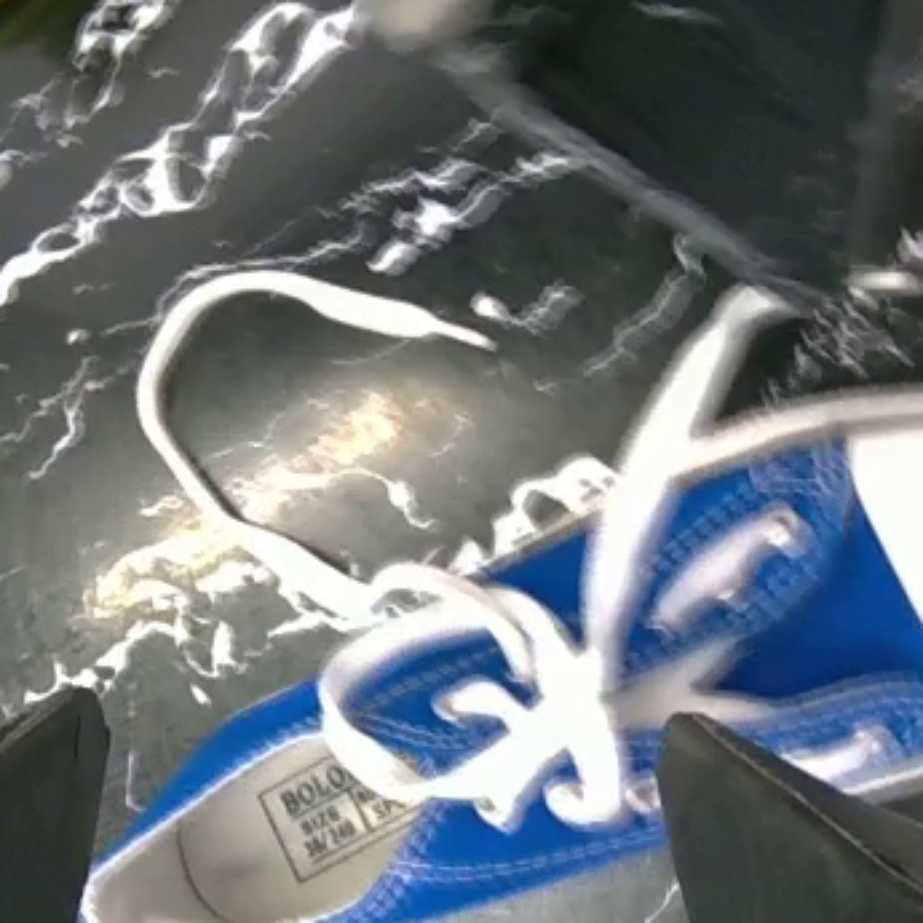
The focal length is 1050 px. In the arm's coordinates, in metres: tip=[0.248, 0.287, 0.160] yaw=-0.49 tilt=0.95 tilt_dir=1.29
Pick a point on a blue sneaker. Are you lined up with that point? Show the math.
Blue sneaker: at (694, 613)
Where the gripper would land, going straight down: (475, 706)
Gap right in the image ≈ 0.045 m
Gap up in the image ≈ 0.020 m
Image right, in the arm's axes = (cos(yaw), sin(yaw)) = (cos(-0.49), sin(-0.49)) = (0.882, -0.471)
Image up, in the arm's axes = (-sin(yaw), cos(yaw)) = (0.471, 0.882)
Move = gap right × image right + gap up × image up = 0.045 × (0.882, -0.471) + 0.020 × (0.471, 0.882) = (0.049, -0.004) m
New position = tip + move = (0.248, 0.287) + (0.049, -0.004) = (0.297, 0.283) m
Length of the move = √(0.049² + (-0.004)²) = 0.049 m
Lined up (within 0.02 m)? 0.049 ≥ 0.02, so no
